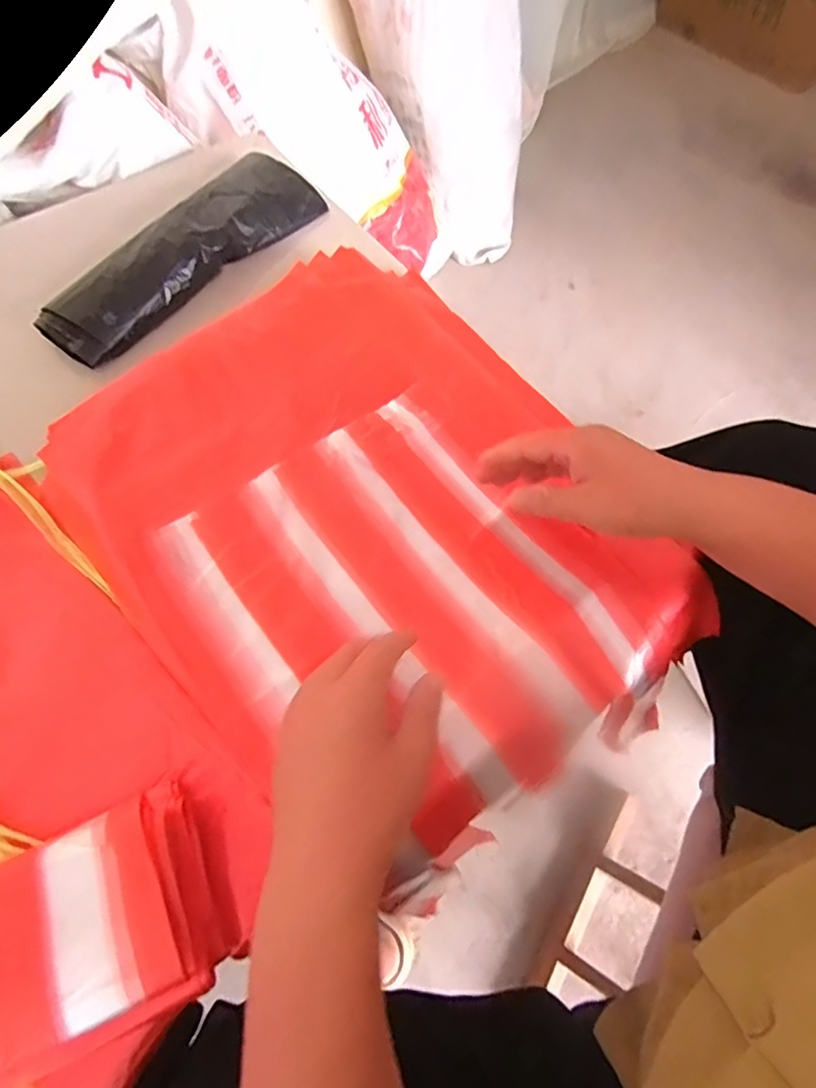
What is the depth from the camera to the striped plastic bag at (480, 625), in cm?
42.6
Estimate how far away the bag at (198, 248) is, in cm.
58.3
